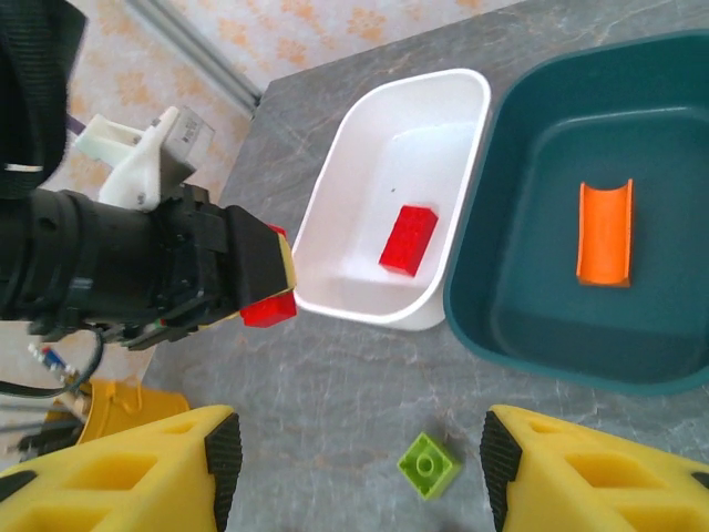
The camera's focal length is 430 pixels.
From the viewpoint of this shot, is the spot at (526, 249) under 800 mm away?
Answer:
Yes.
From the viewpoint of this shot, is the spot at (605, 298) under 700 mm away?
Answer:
Yes.
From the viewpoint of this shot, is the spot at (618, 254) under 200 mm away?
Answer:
No.
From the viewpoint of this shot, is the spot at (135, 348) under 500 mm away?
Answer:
Yes.
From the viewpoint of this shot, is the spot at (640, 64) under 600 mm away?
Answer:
Yes.
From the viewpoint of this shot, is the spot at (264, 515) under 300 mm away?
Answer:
No.
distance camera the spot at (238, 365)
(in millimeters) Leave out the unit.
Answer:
489
